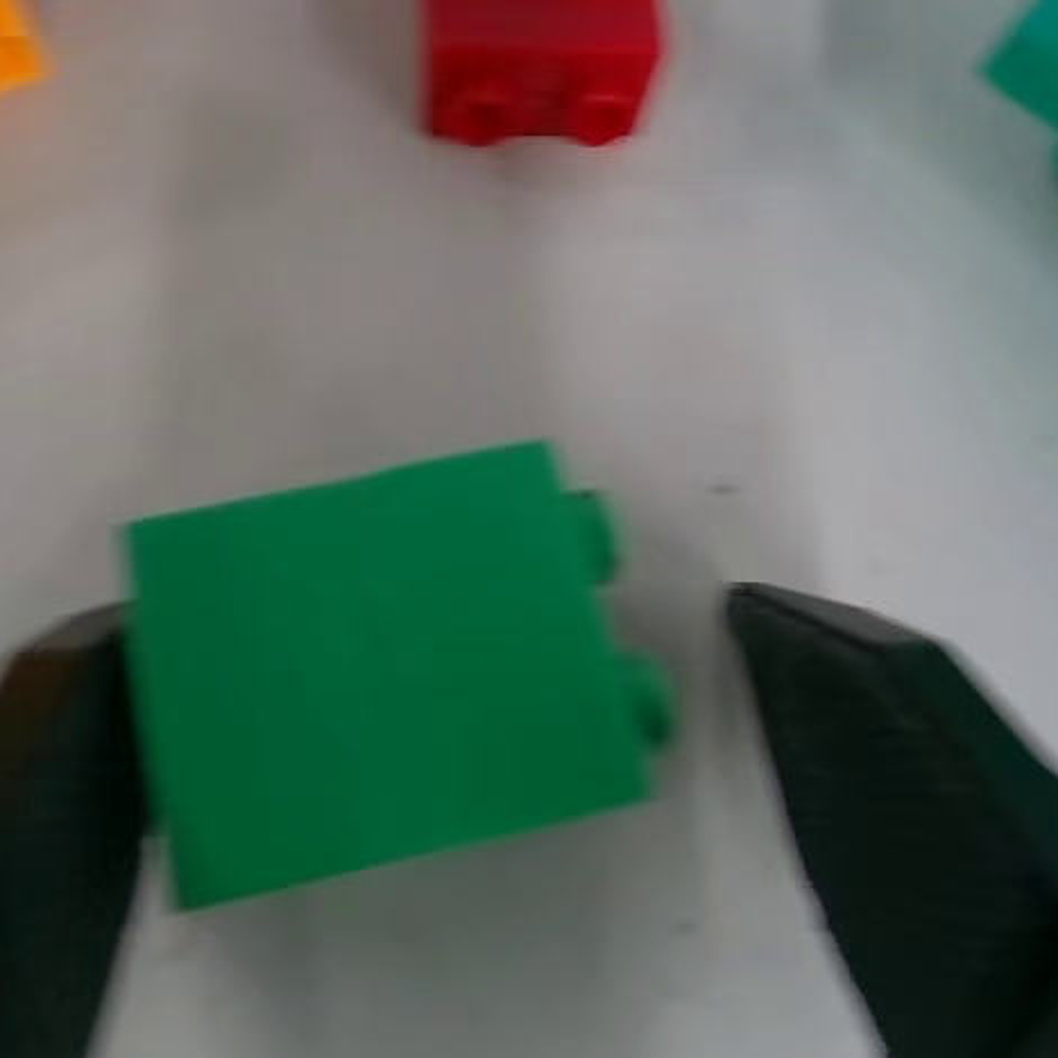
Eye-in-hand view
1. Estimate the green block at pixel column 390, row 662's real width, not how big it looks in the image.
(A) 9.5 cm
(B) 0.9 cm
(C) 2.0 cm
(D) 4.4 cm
D
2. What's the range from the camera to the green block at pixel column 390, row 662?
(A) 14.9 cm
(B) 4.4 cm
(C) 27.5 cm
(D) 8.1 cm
D
